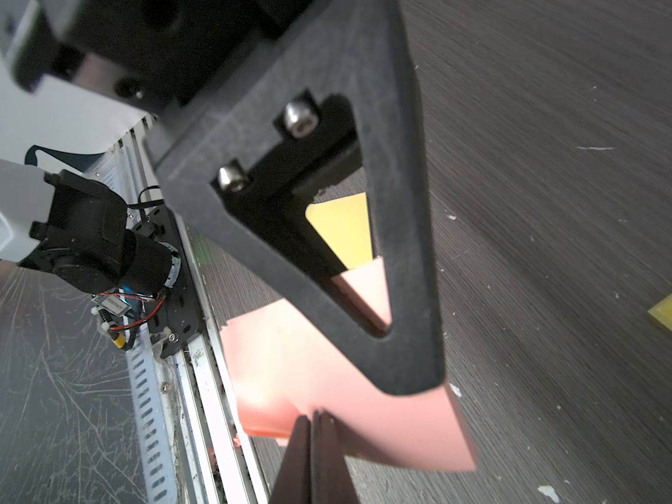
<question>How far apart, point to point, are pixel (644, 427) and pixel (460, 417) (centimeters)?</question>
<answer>~20.7cm</answer>
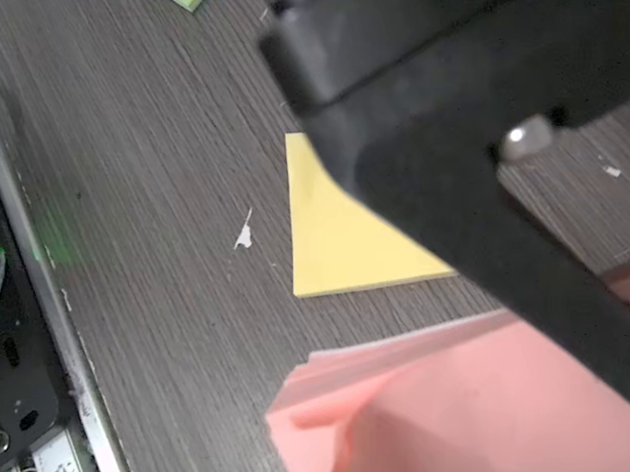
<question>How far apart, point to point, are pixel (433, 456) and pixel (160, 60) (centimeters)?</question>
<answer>~31.2cm</answer>
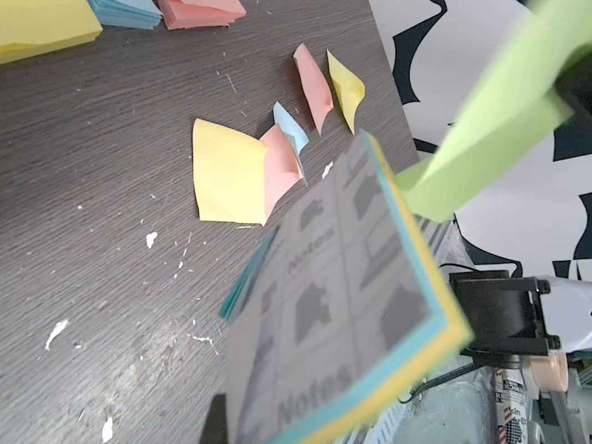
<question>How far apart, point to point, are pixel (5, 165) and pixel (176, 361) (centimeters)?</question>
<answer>~14.9cm</answer>
